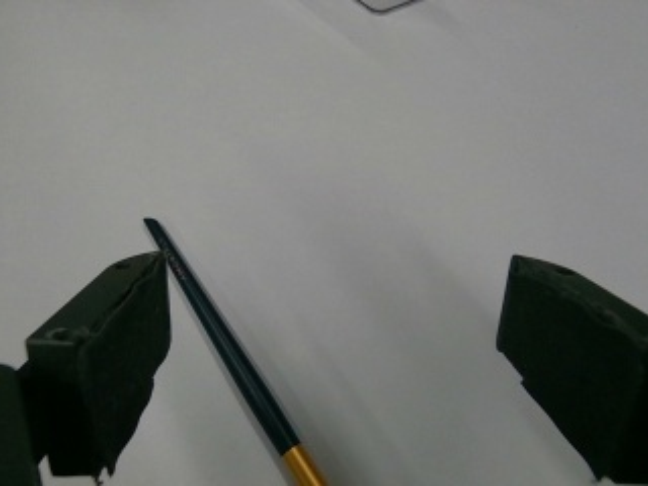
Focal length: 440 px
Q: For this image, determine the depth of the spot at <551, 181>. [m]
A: 0.212
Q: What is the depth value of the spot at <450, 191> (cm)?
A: 20.5
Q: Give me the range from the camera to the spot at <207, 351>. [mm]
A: 157
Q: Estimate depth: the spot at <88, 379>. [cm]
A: 6.0
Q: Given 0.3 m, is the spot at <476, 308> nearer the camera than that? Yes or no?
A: yes
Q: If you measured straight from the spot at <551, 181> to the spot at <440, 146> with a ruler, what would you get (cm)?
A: 5.3
